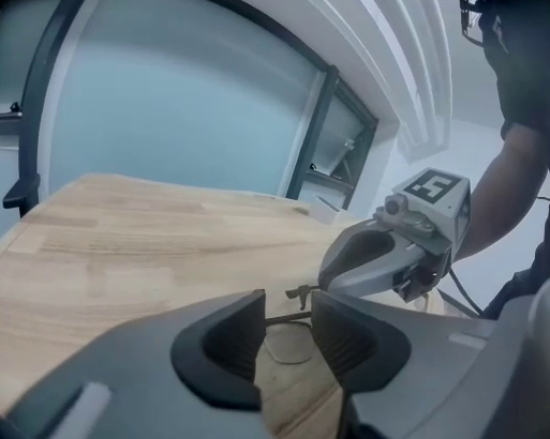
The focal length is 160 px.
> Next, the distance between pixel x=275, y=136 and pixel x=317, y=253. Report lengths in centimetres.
99.8 centimeters
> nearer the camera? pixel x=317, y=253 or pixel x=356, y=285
pixel x=356, y=285
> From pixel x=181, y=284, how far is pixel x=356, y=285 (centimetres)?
18.9 centimeters
